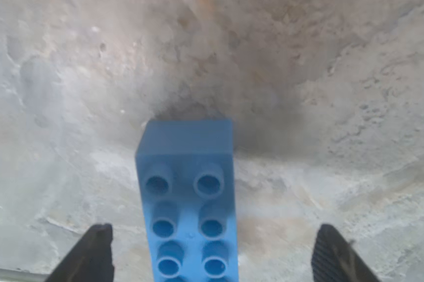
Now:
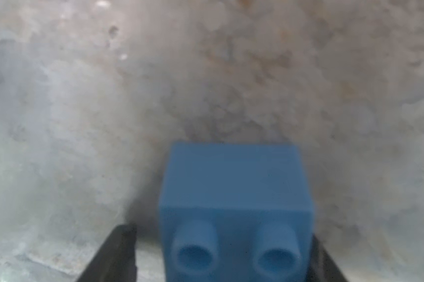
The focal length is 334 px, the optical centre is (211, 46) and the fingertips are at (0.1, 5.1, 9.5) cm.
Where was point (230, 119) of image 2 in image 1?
[183, 102]
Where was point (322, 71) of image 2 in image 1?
[238, 65]
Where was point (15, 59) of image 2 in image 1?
[39, 68]
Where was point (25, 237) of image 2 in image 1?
[45, 203]
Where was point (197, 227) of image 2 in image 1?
[159, 167]
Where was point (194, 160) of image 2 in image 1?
[159, 129]
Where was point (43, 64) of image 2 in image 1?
[58, 71]
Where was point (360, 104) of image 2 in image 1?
[267, 86]
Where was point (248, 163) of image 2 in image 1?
[194, 129]
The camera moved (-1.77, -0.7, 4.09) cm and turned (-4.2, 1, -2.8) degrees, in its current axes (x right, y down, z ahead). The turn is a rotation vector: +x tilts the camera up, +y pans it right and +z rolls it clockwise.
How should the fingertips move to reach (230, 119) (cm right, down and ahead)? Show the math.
Same point in image 1: (183, 102)
Lens distortion: small
Corrected for the turn = (183, 102) rotated by (4.2, -1, 2.8) degrees = (175, 76)
Shift in x = 175 - 230 = -55 px
Pixels from centre = 175 - 211 = -36 px
Depth = (focal length * move right - pixels from centre * move ahead) / shift = (334 * (-1.77) - (-36) * 4.09) / (-55) = (-591.18 - (-147.24)) / (-55) = -443.94 / (-55) = 8.1 cm
Right of the camera: about 0.5 cm
Down from the camera: about 1.6 cm
From the fingertips = (right, down, depth) - fingertips = (0.5, 1.6, 8.1) - (0.1, 5.1, 9.5) = (0.4, -3.5, -1.4) cm
Between the fingers? no
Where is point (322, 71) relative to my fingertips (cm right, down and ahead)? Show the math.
Same point in image 1: (238, 65)
Lens distortion: small
Corrected for the turn = (238, 65) rotated by (4.2, -1, 2.8) degrees = (232, 42)
Shift in x = 232 - 322 = -90 px
Pixels from centre = 232 - 211 = 21 px
Depth = (focal length * move right - pixels from centre * move ahead) / shift = (334 * (-1.77) - 21 * 4.09) / (-90) = (-591.18 - 85.89) / (-90) = -677.07 / (-90) = 7.5 cm
Right of the camera = (x - centre x) * depth / focal length = (322 - 211) * 7.5 / 334 = 2.5 cm
Down from the camera = (y - centre y) * depth / focal length = (71 - 46) * 7.5 / 334 = 0.6 cm
From the fingertips = (right, down, depth) - fingertips = (2.5, 0.6, 7.5) - (0.1, 5.1, 9.5) = (2.4, -4.5, -2.0) cm
Between the fingers? no
